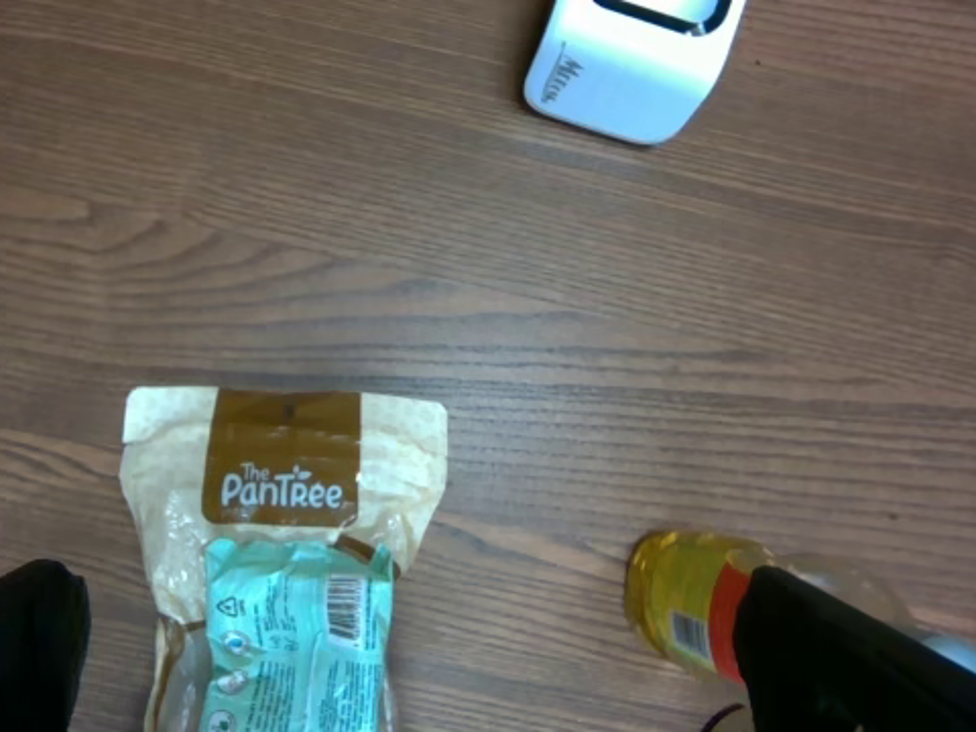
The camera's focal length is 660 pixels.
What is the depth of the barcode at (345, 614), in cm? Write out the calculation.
True span ≈ 2.6 cm
Opposite edges: (345, 576), (345, 641)
Span in the image = 641 - 576 = 65 px
Depth = focal length × true span / span in the image = 660 × 2.6 / 65 = 26.4 cm
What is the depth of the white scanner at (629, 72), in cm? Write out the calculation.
True span ≈ 9.2 cm
Opposite edges: (529, 72), (718, 72)
Span in the image = 718 - 529 = 189 px
Depth = focal length × true span / span in the image = 660 × 9.2 / 189 = 32.1 cm
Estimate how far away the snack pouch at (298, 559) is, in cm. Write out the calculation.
True span ≈ 12.2 cm
Opposite edges: (143, 559), (413, 559)
Span in the image = 413 - 143 = 270 px
Depth = focal length × true span / span in the image = 660 × 12.2 / 270 = 29.8 cm
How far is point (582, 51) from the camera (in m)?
0.33
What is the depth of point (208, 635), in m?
0.28
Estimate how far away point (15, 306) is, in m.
0.34
